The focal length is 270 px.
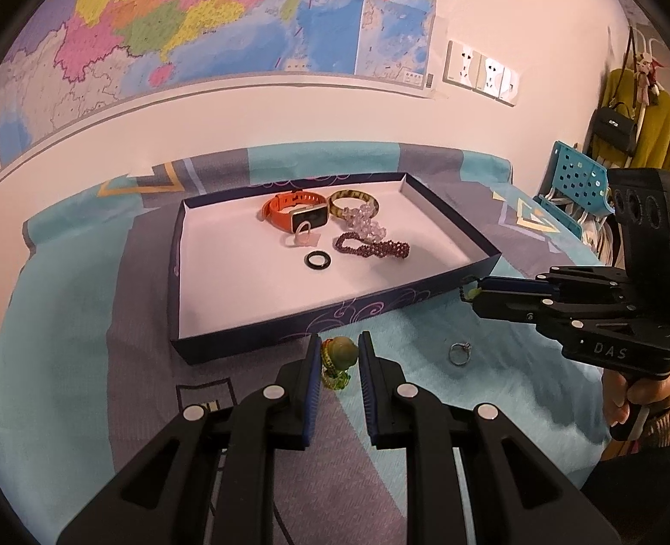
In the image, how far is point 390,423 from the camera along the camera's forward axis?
0.068m

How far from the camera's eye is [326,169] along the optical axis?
15.34 inches

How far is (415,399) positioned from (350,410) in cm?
9.1

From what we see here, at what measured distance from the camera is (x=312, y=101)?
328 millimetres

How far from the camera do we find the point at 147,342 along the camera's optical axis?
0.525ft

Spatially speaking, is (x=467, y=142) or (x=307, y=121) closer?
(x=307, y=121)

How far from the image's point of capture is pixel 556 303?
0.359 ft

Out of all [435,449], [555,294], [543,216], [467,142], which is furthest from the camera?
[467,142]

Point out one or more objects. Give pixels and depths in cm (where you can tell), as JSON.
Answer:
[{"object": "amber bangle", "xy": [353, 194]}, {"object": "green crystal ring", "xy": [336, 379]}, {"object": "dark blue tray", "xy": [447, 213], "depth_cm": 29.5}, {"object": "orange watch", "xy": [289, 207]}, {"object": "blue perforated crate", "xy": [577, 176]}, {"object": "black ring", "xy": [317, 259]}]

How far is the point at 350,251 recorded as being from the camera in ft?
0.829

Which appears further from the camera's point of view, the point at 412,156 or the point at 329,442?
the point at 412,156

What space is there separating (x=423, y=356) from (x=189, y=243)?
0.794 feet

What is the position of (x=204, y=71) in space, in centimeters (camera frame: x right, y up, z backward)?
(-17.2, 26.2, -23.9)

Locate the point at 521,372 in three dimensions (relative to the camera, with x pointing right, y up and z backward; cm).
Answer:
(15.7, -8.4, -17.1)

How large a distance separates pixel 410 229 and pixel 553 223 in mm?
353

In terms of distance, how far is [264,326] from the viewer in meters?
0.156

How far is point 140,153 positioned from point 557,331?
18.63 inches

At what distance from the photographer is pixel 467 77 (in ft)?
1.179
